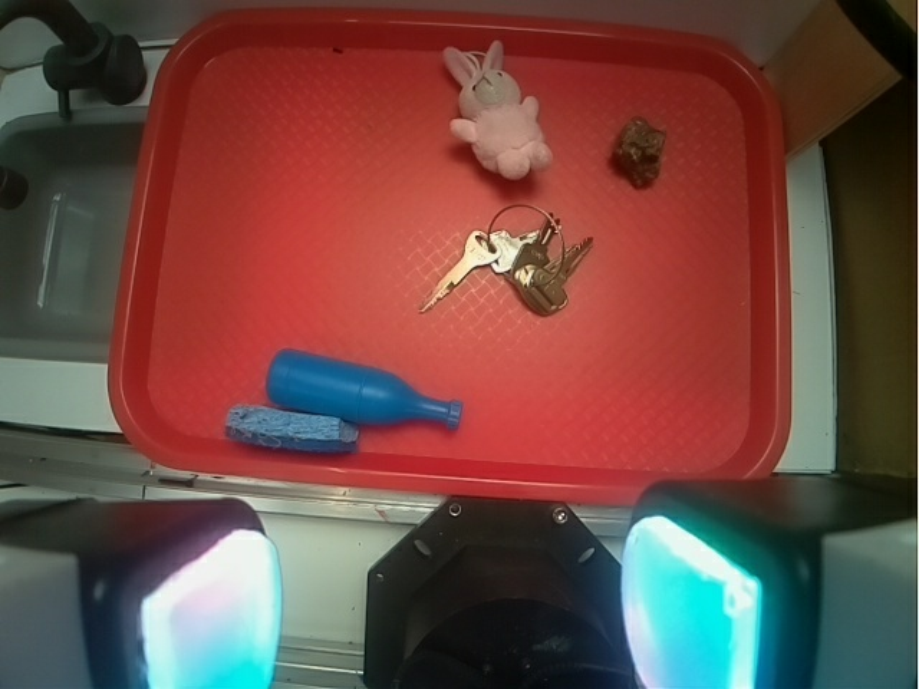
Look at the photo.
To fit around the rock seen at column 638, row 151, the fingers should spread 3 cm.
Seen from the camera, the blue sponge seen at column 290, row 427 lies at a depth of 27 cm.
From the viewpoint of this photo, the pink plush bunny seen at column 496, row 115 is 29 cm away.
The distance between the lens and the grey sink seen at column 50, row 244 is 32 cm.
The real-world width of the blue sponge seen at column 290, row 427 is close to 2 cm.
The distance between the lens and the rock seen at column 638, row 151 is 30 cm.
